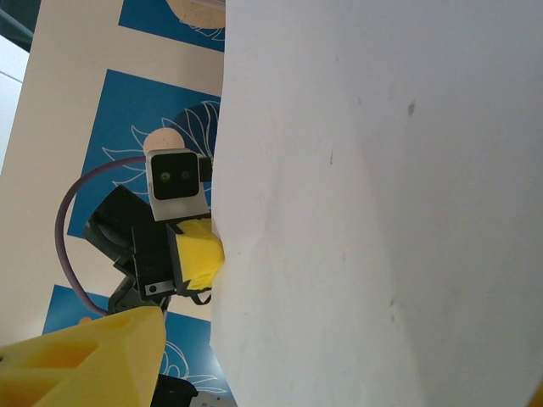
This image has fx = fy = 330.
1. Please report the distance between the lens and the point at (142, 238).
28.1 centimetres or so.
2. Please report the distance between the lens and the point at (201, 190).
30.8 centimetres or so.
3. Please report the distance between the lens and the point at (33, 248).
77.2 centimetres or so.
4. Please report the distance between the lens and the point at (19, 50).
207.2 centimetres or so.
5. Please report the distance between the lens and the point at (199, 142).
78.9 centimetres or so.
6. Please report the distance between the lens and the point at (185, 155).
29.4 centimetres or so.
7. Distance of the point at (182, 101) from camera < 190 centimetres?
yes
